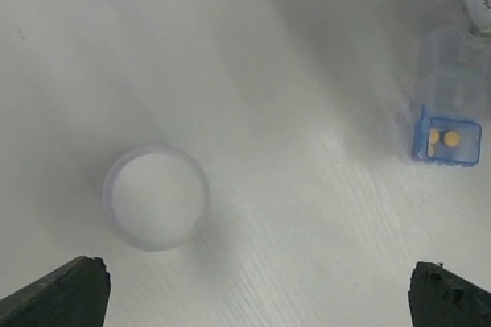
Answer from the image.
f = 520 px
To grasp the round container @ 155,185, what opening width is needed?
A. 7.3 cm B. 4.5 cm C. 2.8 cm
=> B.
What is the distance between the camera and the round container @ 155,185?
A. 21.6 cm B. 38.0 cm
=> A.
